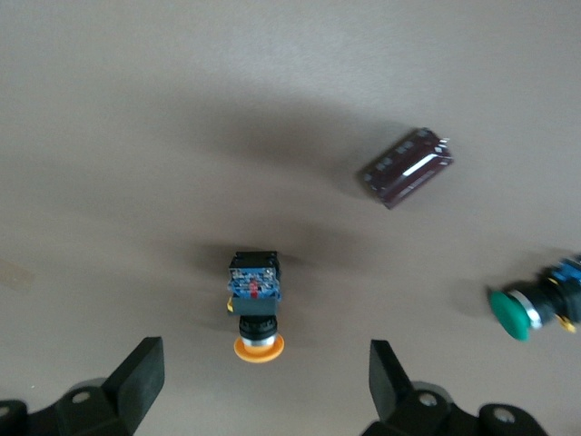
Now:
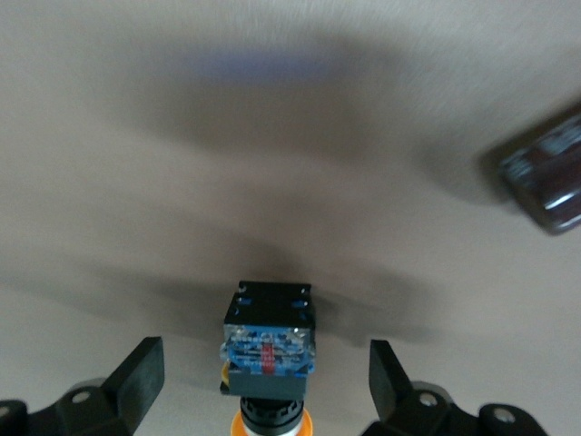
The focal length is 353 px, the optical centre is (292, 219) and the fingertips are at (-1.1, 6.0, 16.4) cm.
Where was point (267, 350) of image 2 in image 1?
[252, 282]
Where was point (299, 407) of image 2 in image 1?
[273, 324]
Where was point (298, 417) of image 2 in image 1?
[273, 330]
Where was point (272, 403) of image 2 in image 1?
[257, 319]
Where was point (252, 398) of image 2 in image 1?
[246, 316]
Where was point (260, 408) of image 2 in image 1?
[251, 322]
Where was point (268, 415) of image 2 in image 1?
[255, 326]
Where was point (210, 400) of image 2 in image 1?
[220, 337]
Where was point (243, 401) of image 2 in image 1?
[241, 321]
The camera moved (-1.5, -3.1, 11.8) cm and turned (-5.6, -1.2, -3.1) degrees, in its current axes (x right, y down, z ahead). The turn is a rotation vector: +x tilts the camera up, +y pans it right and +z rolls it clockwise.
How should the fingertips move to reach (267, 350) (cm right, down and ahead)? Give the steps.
Match in image 1: (252, 282)
Lens distortion: small
With the camera's turn undone = (252, 282) rotated by (5.6, 1.2, 3.1) degrees = (258, 245)
Parallax in y = 245 - 350 = -105 px
Pixels from centre = 245 - 219 = 26 px
Depth = (focal length * move down - pixels from centre * move ahead) / parallax = (353 * (-3.1) - 26 * 11.8) / (-105) = (-1094.3 - 306.8) / (-105) = -1401.1 / (-105) = 13.3 cm
Right of the camera = (x - centre x) * depth / focal length = (267 - 292) * 13.3 / 353 = -0.9 cm
Down from the camera = (y - centre y) * depth / focal length = (350 - 219) * 13.3 / 353 = 4.9 cm
Offset = (right, down, depth) - fingertips = (-0.9, 4.9, 13.3) - (-1.1, 6.0, 16.4) = (0.2, -1.1, -3.1) cm
Between the fingers? maybe
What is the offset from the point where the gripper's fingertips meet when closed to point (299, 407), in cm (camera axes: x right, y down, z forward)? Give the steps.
Match in image 1: (273, 324)
Lens distortion: small
With the camera's turn undone = (273, 324) rotated by (5.6, 1.2, 3.1) degrees = (276, 286)
Parallax in y = 286 - 407 = -121 px
Pixels from centre = 286 - 219 = 67 px
Depth = (focal length * move down - pixels from centre * move ahead) / parallax = (353 * (-3.1) - 67 * 11.8) / (-121) = (-1094.3 - 790.6) / (-121) = -1884.9 / (-121) = 15.6 cm
Right of the camera = (x - centre x) * depth / focal length = (299 - 292) * 15.6 / 353 = 0.3 cm
Down from the camera = (y - centre y) * depth / focal length = (407 - 219) * 15.6 / 353 = 8.3 cm
Offset = (right, down, depth) - fingertips = (0.3, 8.3, 15.6) - (-1.1, 6.0, 16.4) = (1.4, 2.3, -0.8) cm
Between the fingers? no
